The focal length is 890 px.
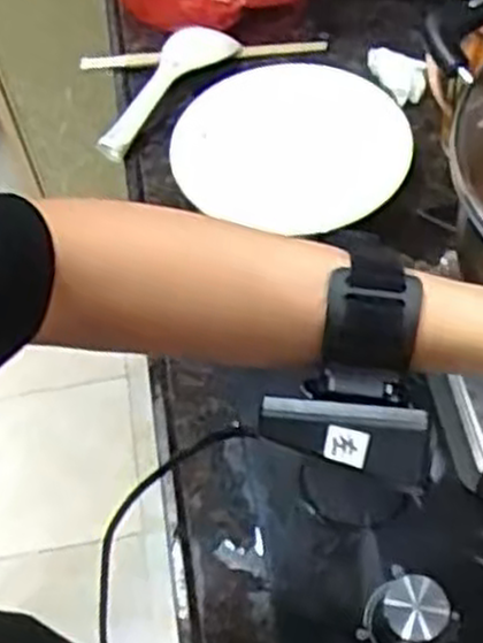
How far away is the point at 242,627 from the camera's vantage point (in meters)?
0.563

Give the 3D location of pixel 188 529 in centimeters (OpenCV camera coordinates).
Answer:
(-3.6, 14.0, 59.9)

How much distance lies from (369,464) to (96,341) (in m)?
0.122

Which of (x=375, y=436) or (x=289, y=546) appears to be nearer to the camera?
(x=375, y=436)

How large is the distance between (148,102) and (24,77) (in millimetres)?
497

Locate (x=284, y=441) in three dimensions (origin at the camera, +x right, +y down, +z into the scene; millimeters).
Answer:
(17, 48, 356)

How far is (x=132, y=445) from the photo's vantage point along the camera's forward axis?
150.2cm

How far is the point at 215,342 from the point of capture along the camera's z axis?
0.351 meters

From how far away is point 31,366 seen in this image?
4.648 ft

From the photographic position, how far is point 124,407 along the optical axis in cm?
148.6

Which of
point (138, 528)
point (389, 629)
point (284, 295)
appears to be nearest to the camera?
point (284, 295)

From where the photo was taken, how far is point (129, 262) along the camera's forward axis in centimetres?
34.2

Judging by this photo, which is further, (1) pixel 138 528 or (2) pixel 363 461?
(1) pixel 138 528

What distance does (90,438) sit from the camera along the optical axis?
57.70 inches

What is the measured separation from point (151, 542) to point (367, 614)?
814 mm

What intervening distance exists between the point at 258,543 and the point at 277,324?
28.6cm

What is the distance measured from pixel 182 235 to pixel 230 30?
56.5cm

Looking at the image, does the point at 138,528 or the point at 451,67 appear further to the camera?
the point at 138,528

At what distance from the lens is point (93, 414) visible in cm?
146.5

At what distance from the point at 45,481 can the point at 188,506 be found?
0.886 metres

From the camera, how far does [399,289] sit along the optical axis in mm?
330

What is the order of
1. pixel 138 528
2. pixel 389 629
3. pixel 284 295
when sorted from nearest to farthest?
pixel 284 295 < pixel 389 629 < pixel 138 528

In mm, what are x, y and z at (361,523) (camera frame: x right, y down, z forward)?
(79, 132, 579)
